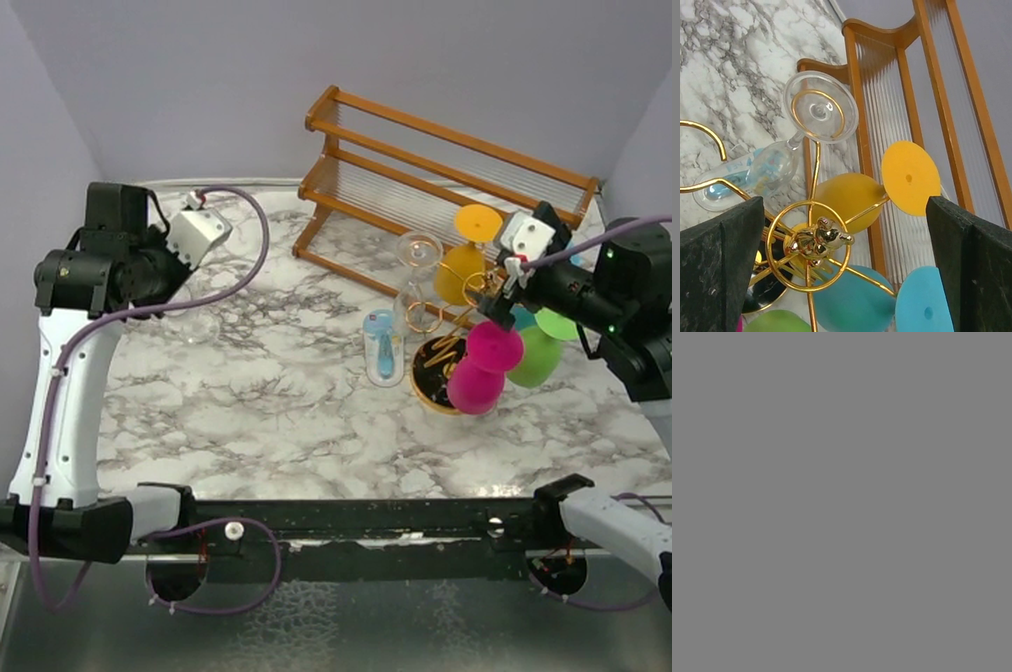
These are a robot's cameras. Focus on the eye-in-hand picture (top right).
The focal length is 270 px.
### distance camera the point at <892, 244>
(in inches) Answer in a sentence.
Judging by eye, the point at <892, 244> is 16.4 inches from the camera.

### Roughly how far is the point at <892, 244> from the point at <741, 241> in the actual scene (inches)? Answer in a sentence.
distance from the point at <892, 244> to the point at <741, 241> is roughly 13.1 inches

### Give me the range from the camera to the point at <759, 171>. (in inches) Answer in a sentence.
From the lens, the point at <759, 171> is about 13.8 inches away.

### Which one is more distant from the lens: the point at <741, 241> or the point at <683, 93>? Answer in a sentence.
Between the point at <741, 241> and the point at <683, 93>, the more distant from the lens is the point at <683, 93>.

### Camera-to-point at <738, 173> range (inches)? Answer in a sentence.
The distance from the camera to the point at <738, 173> is 18.4 inches.

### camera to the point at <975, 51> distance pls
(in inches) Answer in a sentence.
From where the picture was taken, the point at <975, 51> is about 21.7 inches away.

